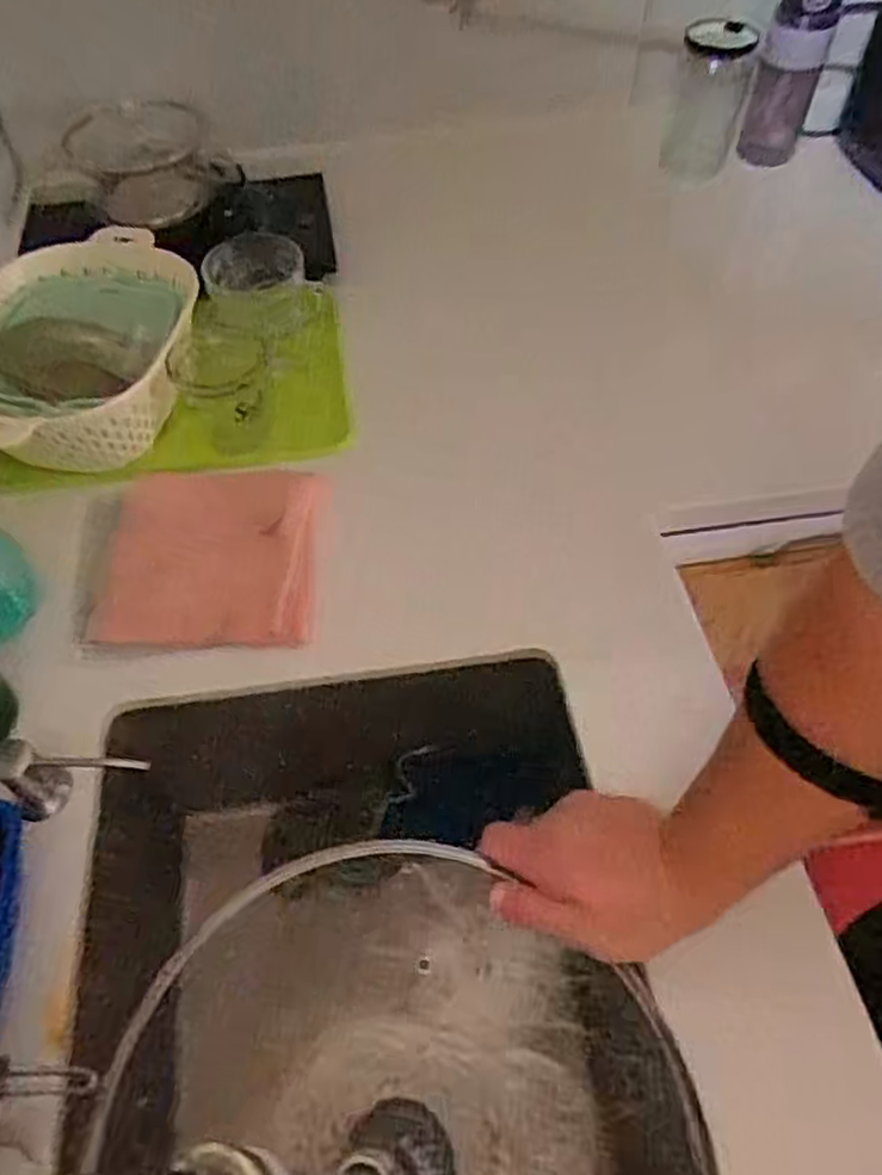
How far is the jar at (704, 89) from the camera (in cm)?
106.3
